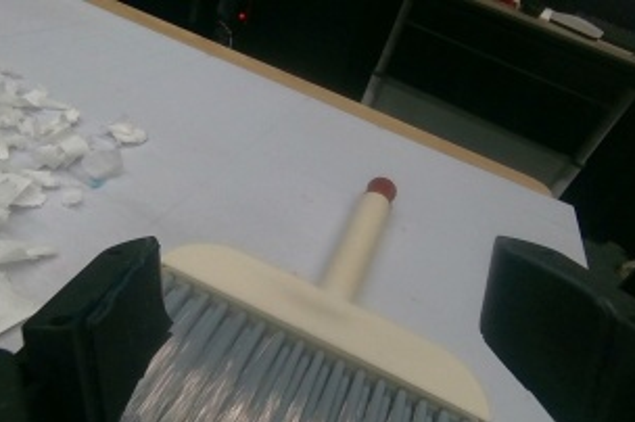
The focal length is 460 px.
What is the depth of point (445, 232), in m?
0.340
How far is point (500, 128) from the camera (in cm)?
157.6
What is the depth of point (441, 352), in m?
0.216
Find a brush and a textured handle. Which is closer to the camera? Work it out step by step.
Brush: pixel (299, 400), depth: about 18.6 cm
Textured handle: pixel (351, 258), depth: about 27.2 cm
Comparison: 18.6 < 27.2
Closer: brush
